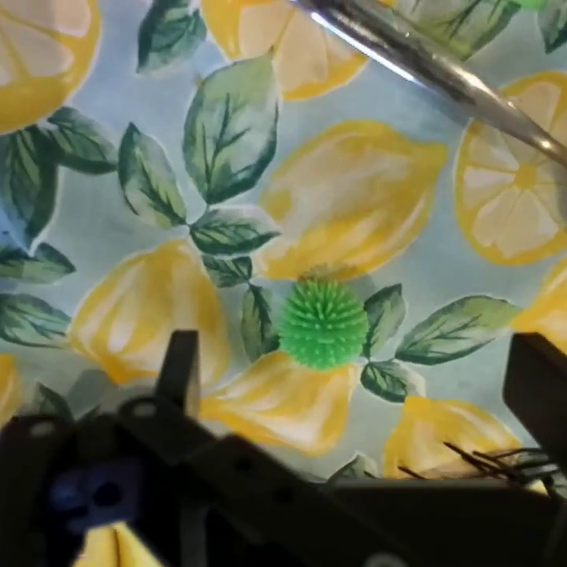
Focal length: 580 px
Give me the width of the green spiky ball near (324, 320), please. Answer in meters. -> around 0.038m
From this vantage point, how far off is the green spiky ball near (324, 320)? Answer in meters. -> around 0.247m
